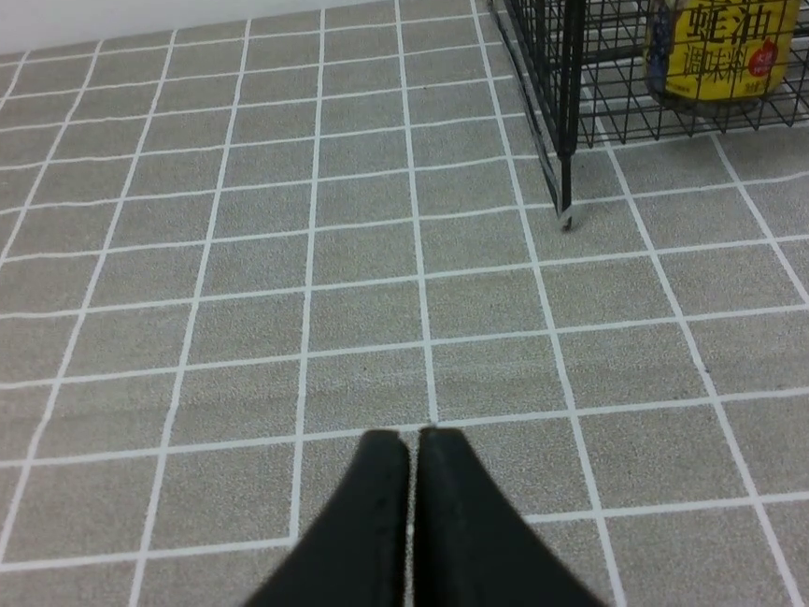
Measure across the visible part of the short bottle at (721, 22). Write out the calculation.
True size ≈ 6.2 cm
Endpoints: (651, 15), (793, 31)
Apparent size = √((793 − 651)² + (31 − 15)²) = 143 px
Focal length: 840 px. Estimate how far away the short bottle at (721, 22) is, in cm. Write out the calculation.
Distance = focal length × true size ÷ apparent size = 840 × 6.2 ÷ 143 = 36.4 cm
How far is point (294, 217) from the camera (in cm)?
39.3
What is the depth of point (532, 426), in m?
0.291
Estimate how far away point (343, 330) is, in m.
0.334
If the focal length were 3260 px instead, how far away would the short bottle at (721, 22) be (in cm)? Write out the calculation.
Distance = focal length × true size ÷ apparent size = 3260 × 6.2 ÷ 143 = 141.3 cm
